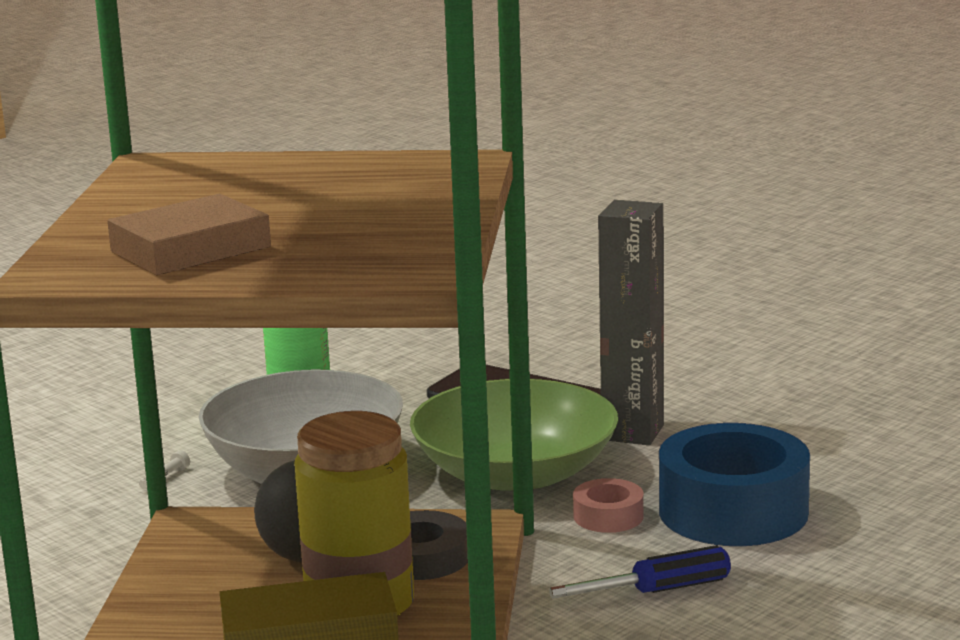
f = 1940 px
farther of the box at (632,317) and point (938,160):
Point (938,160).
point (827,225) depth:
206 cm.
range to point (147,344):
139 cm.
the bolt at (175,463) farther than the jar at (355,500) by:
31 cm.
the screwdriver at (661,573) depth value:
131 cm.
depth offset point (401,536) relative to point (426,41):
-172 cm.
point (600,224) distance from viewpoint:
150 cm.
